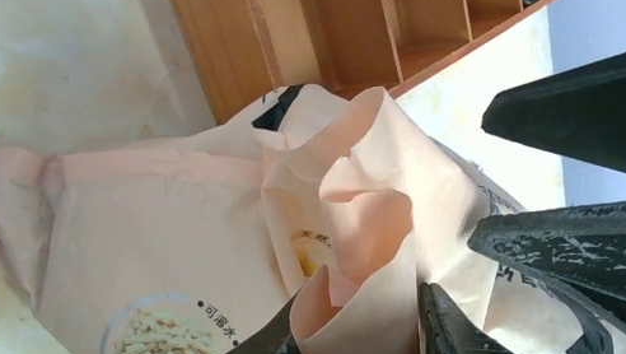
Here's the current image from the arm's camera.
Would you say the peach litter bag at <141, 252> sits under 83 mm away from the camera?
No.
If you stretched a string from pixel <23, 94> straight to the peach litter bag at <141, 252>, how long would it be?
77 mm.
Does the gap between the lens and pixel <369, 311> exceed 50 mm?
Yes.
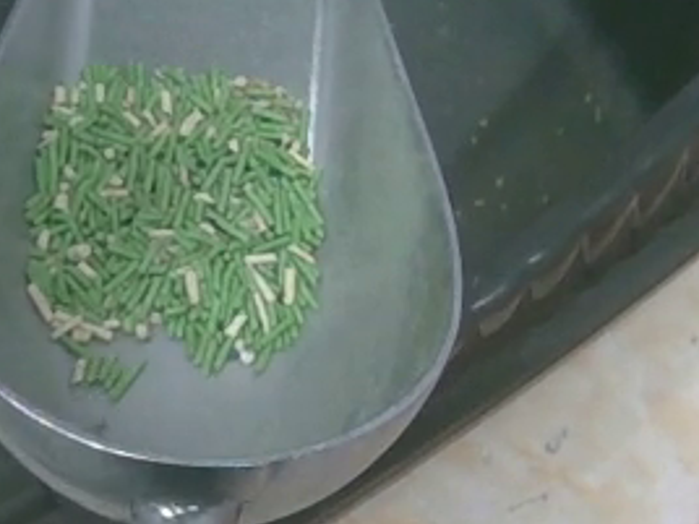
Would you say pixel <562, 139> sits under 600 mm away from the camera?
Yes.
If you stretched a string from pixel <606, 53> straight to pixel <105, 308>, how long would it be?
316 mm.
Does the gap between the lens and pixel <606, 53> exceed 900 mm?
No.
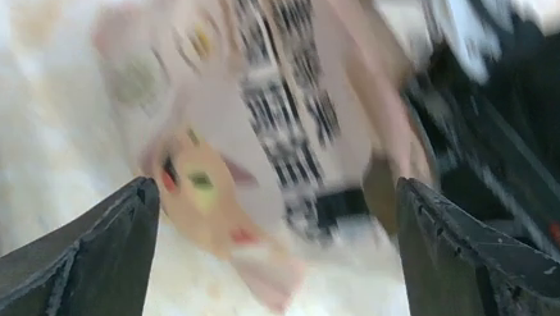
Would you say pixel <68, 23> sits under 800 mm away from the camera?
Yes.
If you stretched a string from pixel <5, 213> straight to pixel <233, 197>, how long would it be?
181 mm.
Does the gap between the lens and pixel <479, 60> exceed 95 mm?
Yes.
